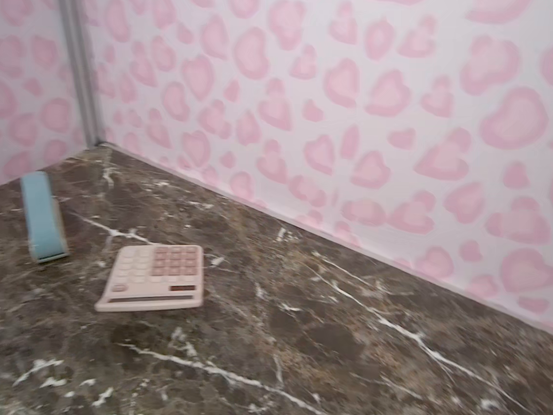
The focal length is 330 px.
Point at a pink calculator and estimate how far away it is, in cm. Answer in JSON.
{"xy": [157, 275], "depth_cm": 44.0}
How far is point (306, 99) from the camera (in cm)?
53.5
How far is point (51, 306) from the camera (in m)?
0.412
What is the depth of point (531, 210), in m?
0.455
